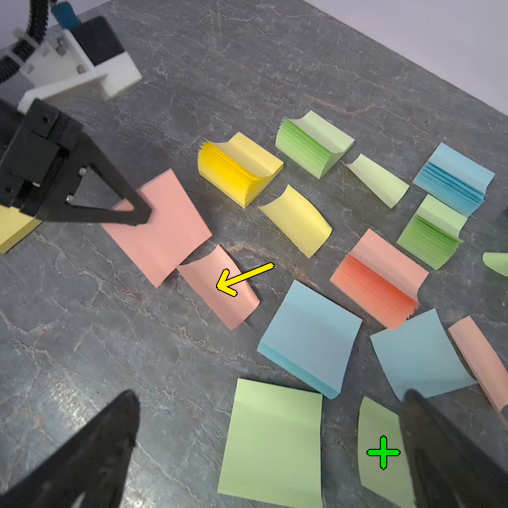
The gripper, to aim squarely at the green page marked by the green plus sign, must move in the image down.
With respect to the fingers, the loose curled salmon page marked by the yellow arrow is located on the left.
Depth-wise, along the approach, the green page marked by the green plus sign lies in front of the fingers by 0.084 meters.
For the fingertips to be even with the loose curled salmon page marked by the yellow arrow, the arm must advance 0.190 meters.
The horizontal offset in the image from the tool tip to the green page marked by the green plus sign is 0.099 meters to the right.
